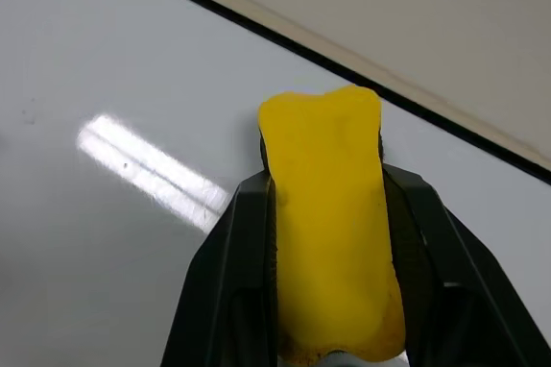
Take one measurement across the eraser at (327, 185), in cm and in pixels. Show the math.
True size ≈ 6.3 cm
Endpoints: (319, 94), (344, 350)
Size in pixels = √((344 − 319)² + (350 − 94)²) = 257 px
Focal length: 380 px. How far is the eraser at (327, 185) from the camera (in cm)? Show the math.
Distance from the camera = focal length × true size / size in pixels = 380 × 6.3 / 257 = 9.3 cm
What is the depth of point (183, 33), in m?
0.134
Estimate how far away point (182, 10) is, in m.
0.137
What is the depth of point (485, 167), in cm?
12.3
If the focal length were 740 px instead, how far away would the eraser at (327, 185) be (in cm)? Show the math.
Distance from the camera = focal length × true size / size in pixels = 740 × 6.3 / 257 = 18.1 cm
